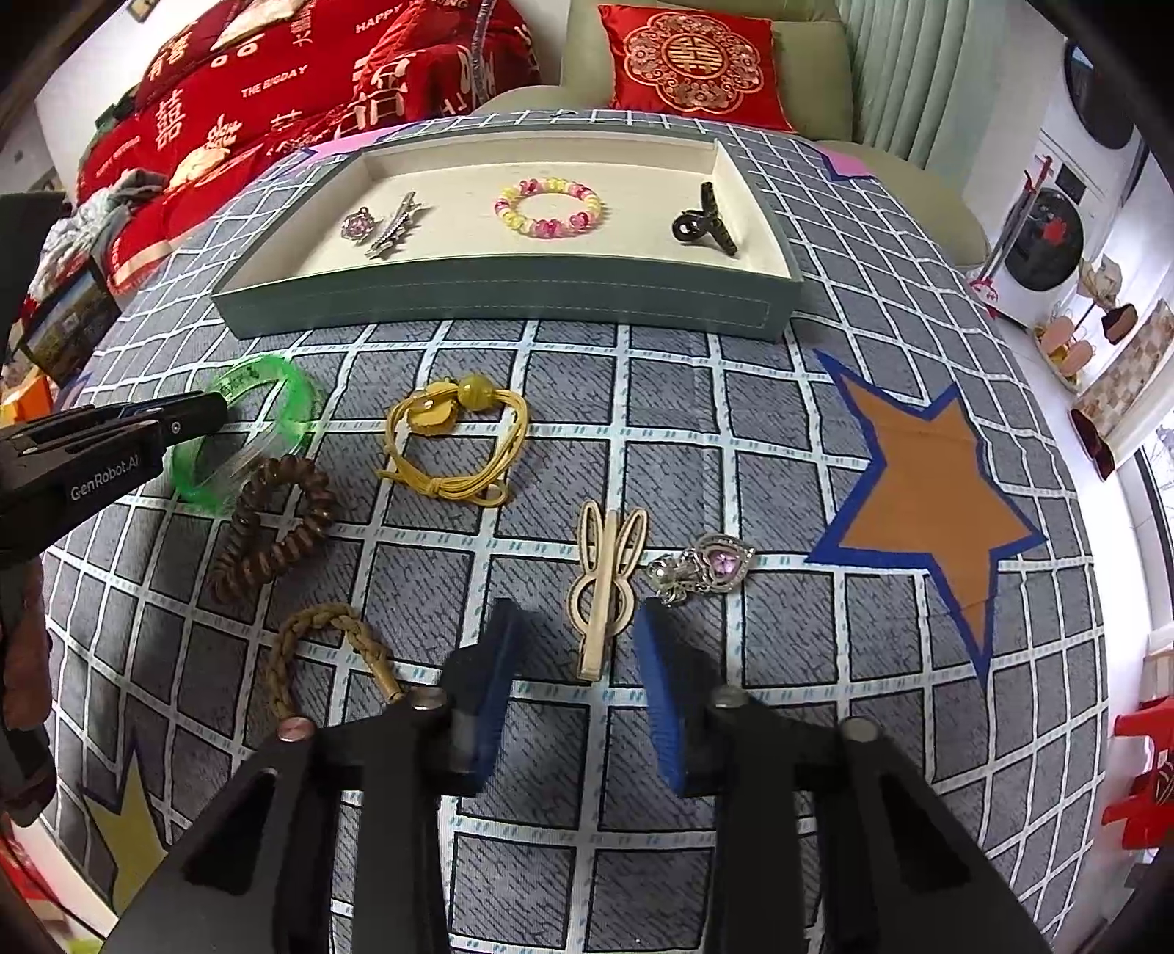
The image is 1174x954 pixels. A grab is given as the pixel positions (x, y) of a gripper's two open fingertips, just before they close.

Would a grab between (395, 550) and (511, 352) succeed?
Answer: Yes

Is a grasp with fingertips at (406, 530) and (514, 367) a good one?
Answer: Yes

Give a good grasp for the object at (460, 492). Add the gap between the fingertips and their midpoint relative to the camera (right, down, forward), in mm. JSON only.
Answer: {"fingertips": [[404, 519], [508, 372]], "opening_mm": 69, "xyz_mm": [-40, -22, 153]}

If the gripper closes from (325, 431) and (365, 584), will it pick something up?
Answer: No

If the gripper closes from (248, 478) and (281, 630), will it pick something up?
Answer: Yes

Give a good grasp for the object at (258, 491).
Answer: [[254, 632], [295, 452]]

